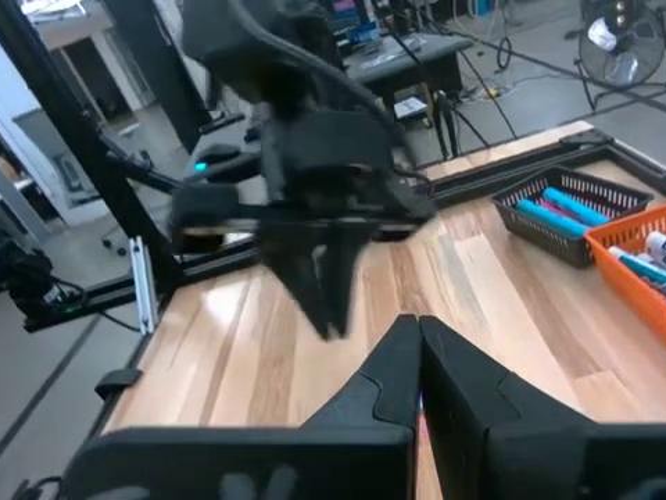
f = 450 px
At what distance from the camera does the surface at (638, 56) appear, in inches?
Maybe 114.1 inches.
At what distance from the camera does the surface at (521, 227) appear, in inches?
Maybe 21.5 inches.
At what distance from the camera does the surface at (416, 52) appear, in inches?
Maybe 43.5 inches.
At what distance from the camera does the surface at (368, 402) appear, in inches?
Maybe 2.5 inches.
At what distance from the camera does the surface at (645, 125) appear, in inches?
Maybe 97.9 inches.
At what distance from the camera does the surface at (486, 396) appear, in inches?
Maybe 2.5 inches.
